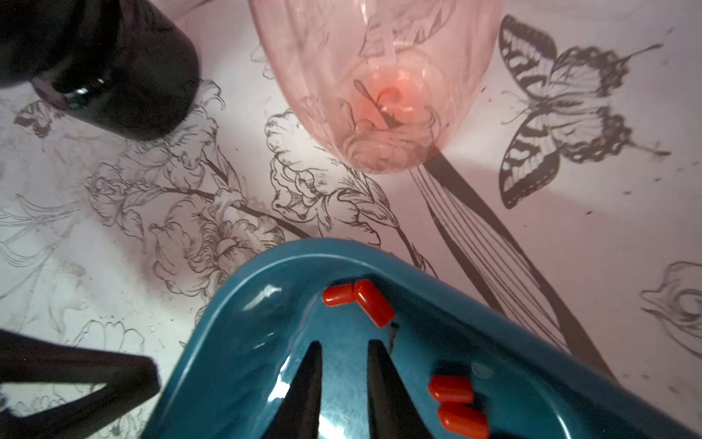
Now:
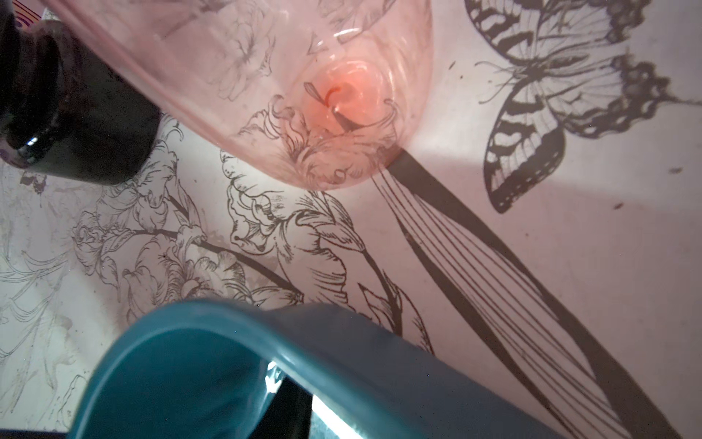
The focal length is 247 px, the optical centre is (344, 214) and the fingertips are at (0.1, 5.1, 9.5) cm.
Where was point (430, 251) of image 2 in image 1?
[452, 232]
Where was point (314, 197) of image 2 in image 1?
[356, 178]
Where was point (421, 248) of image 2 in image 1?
[445, 229]
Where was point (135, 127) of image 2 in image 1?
[174, 87]
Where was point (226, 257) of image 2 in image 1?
[267, 221]
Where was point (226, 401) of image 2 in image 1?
[274, 339]
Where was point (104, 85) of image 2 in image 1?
[156, 43]
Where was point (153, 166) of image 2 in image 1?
[189, 129]
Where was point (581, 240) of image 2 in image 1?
[562, 234]
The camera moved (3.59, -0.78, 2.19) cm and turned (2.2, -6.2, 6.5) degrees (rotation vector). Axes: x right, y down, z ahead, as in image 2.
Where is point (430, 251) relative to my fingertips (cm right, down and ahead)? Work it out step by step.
In image 1: (452, 232)
Lens distortion: small
With the camera's turn undone = (452, 232) rotated by (-2.2, 6.2, -6.5) degrees = (488, 228)
Disparity in x = 488 - 430 = 58 px
Pixels from centre = 488 - 344 = 144 px
Depth = (focal length * move right - pixels from centre * move ahead) / disparity = (247 * 3.59 - 144 * 2.19) / 58 = (886.73 - 315.36) / 58 = 571.37 / 58 = 9.9 cm
Right of the camera ≈ 3.4 cm
Down from the camera ≈ 1.3 cm
From the fingertips = (right, down, depth) - fingertips = (3.4, 1.3, 9.9) - (0.1, 5.1, 9.5) = (3.3, -3.8, 0.4) cm
Would the fingertips close on that exact spot? no
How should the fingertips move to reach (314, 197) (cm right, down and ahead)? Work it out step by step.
In image 1: (356, 178)
Lens distortion: small
With the camera's turn undone = (356, 178) rotated by (-2.2, 6.2, -6.5) degrees = (379, 185)
Disparity in x = 379 - 314 = 65 px
Pixels from centre = 379 - 344 = 35 px
Depth = (focal length * move right - pixels from centre * move ahead) / disparity = (247 * 3.59 - 35 * 2.19) / 65 = (886.73 - 76.65) / 65 = 810.08 / 65 = 12.5 cm
Right of the camera = (x - centre x) * depth / focal length = (314 - 344) * 12.5 / 247 = -1.5 cm
Down from the camera = (y - centre y) * depth / focal length = (197 - 214) * 12.5 / 247 = -0.9 cm
From the fingertips = (right, down, depth) - fingertips = (-1.5, -0.9, 12.5) - (0.1, 5.1, 9.5) = (-1.6, -6.0, 3.0) cm
Would the fingertips close on that exact spot? no
